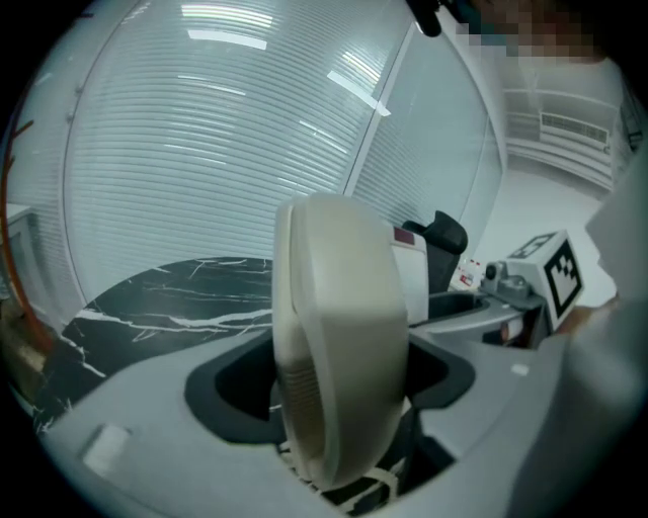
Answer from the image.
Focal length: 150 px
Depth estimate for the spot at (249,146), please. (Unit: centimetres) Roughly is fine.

Approximately 39 cm.

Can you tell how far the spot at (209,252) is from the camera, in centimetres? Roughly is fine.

Somewhere near 45 cm.

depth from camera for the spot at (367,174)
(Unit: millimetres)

That's 592 mm.

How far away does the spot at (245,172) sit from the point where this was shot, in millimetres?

The depth is 418 mm.

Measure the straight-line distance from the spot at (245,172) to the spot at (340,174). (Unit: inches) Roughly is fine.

approx 14 in

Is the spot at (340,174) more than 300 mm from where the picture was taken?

Yes.

